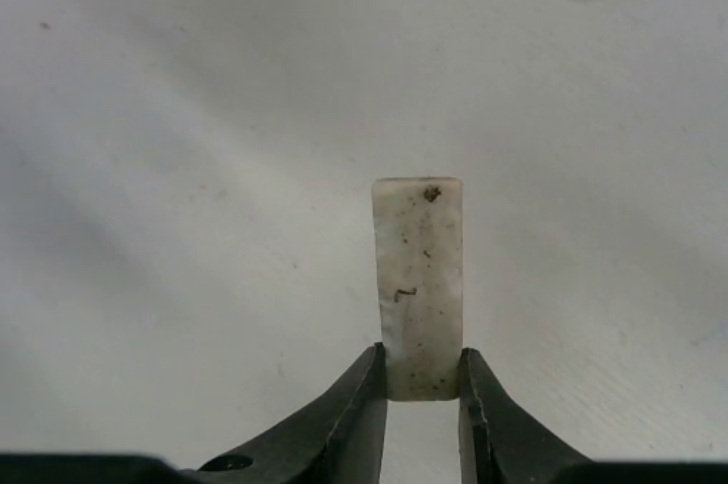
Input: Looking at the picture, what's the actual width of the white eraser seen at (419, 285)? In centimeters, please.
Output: About 2.0 cm.
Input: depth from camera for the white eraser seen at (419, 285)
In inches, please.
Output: About 5.2 in.
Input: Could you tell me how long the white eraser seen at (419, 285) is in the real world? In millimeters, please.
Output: About 55 mm.
